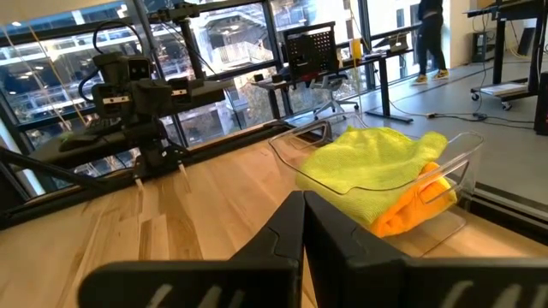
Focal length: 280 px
Q1. Along the viewing direction, how far away is the surface at [65, 37]? Answer in meters. Tell me briefly.
A1. Its depth is about 2.86 metres.

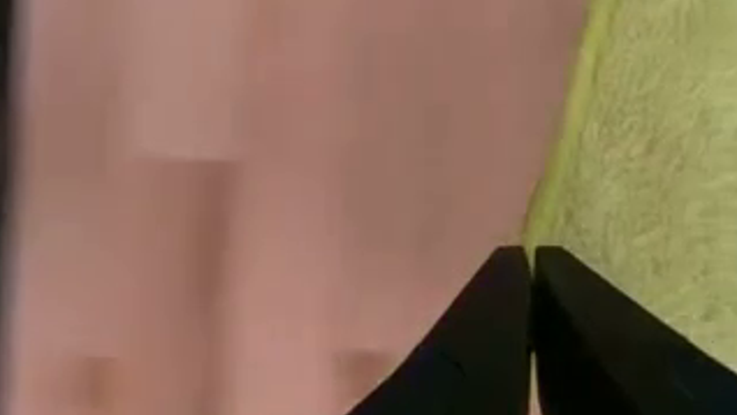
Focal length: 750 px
Q2. Along the viewing direction, how far away is the surface at [436, 70]? Answer in meters. Tell me briefly.
A2. Its depth is about 0.22 metres.

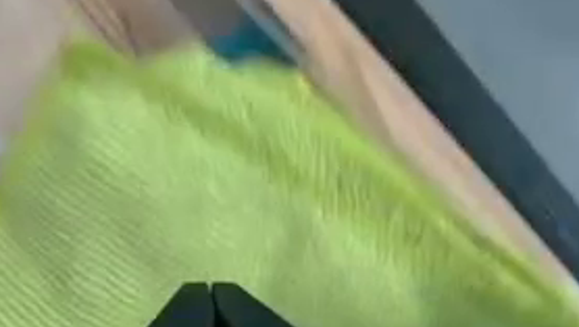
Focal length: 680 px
Q3. Along the viewing direction, how far away is the surface at [23, 3]? Answer in meters. Tell me briefly.
A3. Its depth is about 0.25 metres.

